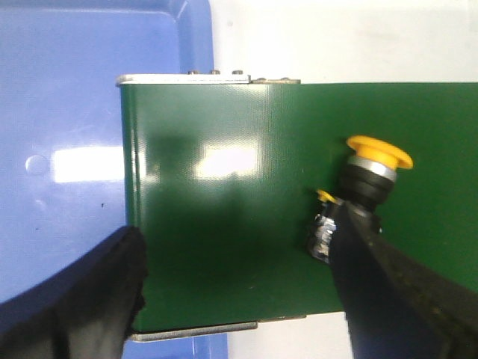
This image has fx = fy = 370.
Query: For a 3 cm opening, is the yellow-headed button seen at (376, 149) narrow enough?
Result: Yes.
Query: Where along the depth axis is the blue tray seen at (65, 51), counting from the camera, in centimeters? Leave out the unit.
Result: 26.8
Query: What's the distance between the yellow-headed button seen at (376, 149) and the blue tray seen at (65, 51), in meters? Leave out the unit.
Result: 0.226
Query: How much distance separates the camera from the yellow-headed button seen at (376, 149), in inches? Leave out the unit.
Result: 8.7
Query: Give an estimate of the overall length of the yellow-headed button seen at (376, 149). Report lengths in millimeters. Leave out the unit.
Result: 42
